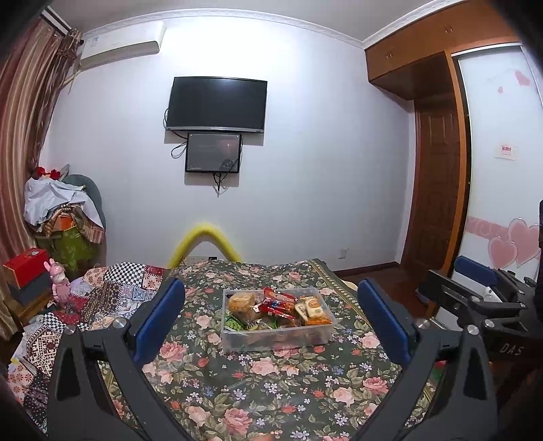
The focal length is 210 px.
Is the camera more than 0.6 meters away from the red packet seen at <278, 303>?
Nope

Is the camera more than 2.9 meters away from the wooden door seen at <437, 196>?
Nope

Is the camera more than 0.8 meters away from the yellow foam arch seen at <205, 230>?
Yep

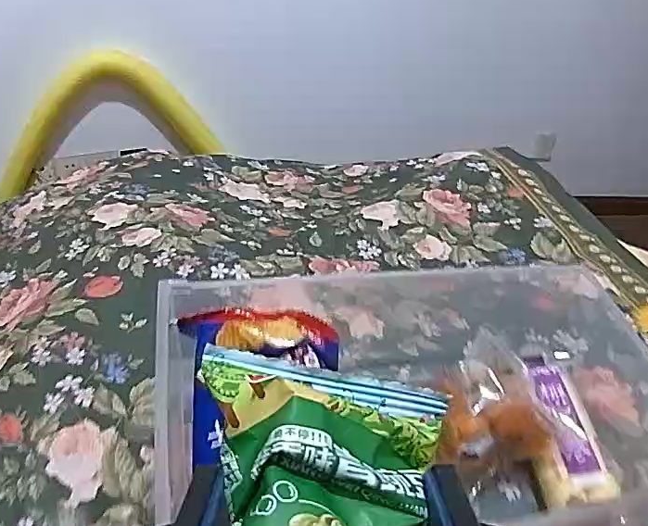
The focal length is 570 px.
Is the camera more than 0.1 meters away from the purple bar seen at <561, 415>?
Yep

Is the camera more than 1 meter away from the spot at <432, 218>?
Nope

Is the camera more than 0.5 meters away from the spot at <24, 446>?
Nope

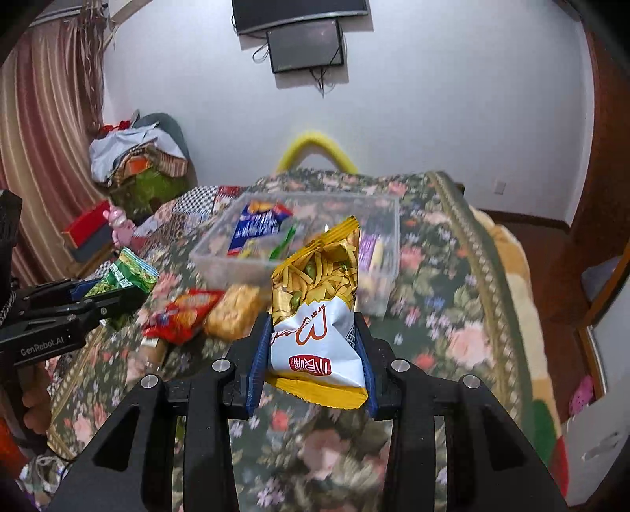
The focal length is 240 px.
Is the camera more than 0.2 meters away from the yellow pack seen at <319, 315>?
Nope

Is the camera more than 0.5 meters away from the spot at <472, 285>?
Nope

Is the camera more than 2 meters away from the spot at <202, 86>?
Nope

